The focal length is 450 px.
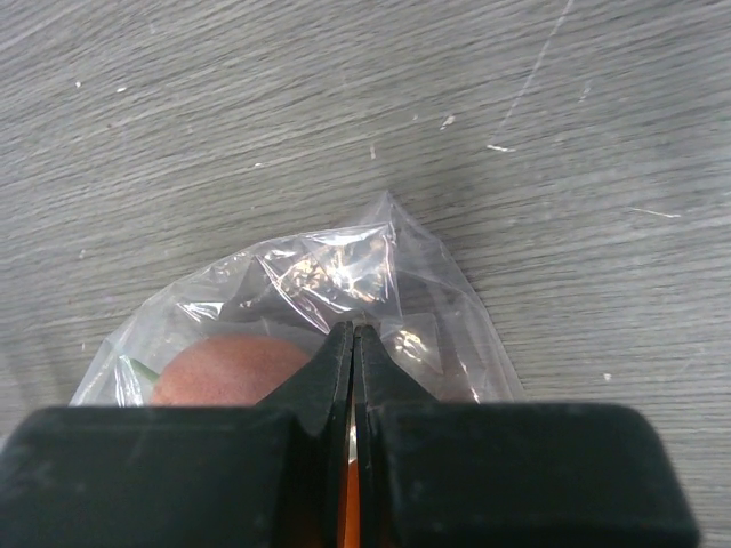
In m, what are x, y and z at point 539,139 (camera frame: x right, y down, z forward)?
(0.054, -0.041, 0.133)

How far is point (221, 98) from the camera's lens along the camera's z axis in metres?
0.161

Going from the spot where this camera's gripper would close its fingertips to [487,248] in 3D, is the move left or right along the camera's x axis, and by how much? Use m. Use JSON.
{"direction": "right", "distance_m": 0.044}

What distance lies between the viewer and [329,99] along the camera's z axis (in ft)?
0.489

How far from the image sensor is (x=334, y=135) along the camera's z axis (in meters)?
0.152

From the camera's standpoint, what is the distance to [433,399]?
8.7 centimetres

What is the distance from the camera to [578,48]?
12.4cm

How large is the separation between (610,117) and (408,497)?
5.17 inches

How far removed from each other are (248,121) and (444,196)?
7.5 centimetres

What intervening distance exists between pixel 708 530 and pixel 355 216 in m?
0.158

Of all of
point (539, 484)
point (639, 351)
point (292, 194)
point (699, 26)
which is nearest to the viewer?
point (539, 484)

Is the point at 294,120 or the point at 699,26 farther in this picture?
the point at 294,120

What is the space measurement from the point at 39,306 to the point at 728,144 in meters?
0.282

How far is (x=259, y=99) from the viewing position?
156mm

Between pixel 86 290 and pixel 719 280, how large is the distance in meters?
0.244

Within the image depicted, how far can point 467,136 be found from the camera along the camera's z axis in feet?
0.455

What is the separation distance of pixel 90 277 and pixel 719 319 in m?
0.241

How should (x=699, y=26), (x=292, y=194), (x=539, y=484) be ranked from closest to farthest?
1. (x=539, y=484)
2. (x=699, y=26)
3. (x=292, y=194)

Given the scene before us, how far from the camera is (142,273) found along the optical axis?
0.194m

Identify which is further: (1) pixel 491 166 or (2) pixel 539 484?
(1) pixel 491 166

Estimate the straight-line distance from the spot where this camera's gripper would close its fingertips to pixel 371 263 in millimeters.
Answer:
27

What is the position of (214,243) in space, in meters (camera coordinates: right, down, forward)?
(-0.058, -0.014, 0.178)

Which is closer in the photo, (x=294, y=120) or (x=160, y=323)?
(x=294, y=120)

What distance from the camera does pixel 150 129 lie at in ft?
0.569

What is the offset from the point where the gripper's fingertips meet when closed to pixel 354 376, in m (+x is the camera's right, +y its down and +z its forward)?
(0.001, 0.005, -0.045)

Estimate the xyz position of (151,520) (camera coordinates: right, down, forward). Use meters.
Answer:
(-0.014, 0.016, 0.030)

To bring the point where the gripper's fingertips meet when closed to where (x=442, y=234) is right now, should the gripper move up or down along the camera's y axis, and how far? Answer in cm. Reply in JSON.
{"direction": "up", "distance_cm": 3.3}
